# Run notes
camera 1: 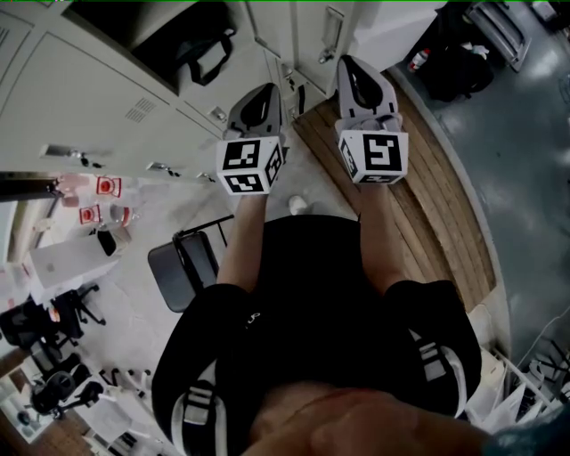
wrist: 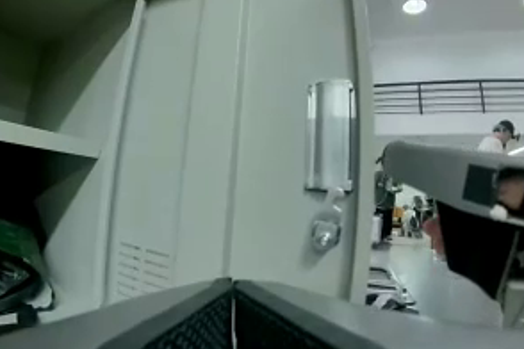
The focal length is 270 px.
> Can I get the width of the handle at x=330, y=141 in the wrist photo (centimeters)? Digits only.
3.5
